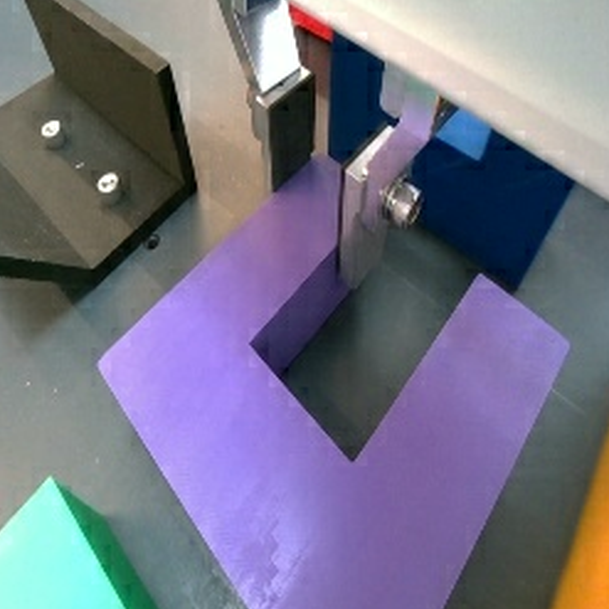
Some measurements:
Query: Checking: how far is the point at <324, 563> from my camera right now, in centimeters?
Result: Close to 9.5 centimeters.
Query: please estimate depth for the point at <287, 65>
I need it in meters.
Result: Its depth is about 0.138 meters.
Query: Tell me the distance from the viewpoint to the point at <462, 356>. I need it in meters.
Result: It's roughly 0.120 meters from the lens.
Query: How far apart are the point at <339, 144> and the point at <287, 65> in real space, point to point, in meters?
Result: Looks like 0.053 meters.
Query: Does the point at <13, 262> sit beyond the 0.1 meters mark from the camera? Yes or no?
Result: yes
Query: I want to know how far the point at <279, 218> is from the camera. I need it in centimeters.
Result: 14.9 centimeters from the camera.
